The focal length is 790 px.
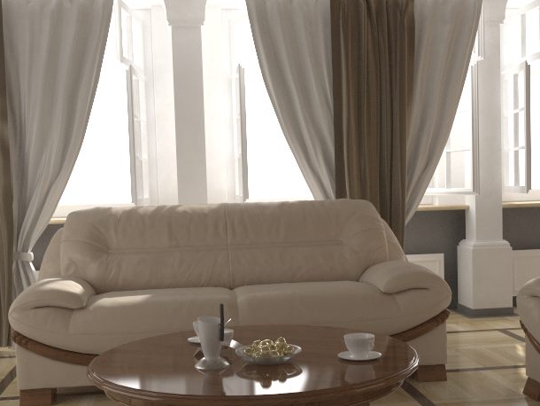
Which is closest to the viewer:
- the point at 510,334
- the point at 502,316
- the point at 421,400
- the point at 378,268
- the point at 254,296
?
the point at 421,400

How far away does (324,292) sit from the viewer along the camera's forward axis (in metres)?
3.80

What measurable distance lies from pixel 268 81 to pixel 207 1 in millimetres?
859

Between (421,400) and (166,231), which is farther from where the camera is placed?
(166,231)

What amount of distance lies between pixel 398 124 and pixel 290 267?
4.59 feet

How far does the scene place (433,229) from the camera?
5.97 m

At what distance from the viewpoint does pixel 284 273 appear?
167 inches

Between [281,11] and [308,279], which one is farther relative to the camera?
[281,11]

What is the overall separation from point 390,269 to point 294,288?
1.65ft

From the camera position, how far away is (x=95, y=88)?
4971 millimetres

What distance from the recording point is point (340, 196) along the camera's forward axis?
508cm

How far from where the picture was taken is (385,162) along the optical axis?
5118 millimetres

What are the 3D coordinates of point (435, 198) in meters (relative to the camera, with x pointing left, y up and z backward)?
(-1.27, 0.04, -6.04)

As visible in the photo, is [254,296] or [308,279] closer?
[254,296]

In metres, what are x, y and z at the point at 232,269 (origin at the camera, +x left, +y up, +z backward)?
(0.20, -0.35, -4.20)

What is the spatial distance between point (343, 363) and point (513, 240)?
3834mm

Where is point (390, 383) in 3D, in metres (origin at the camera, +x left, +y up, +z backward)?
(-0.37, -0.56, -2.39)

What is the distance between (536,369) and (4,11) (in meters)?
3.68

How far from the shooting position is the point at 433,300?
379cm

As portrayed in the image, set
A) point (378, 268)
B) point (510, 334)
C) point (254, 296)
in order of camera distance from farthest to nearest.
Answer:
1. point (510, 334)
2. point (378, 268)
3. point (254, 296)

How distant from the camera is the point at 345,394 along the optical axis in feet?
7.47

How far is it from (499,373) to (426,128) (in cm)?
185

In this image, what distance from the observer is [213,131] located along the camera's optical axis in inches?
227
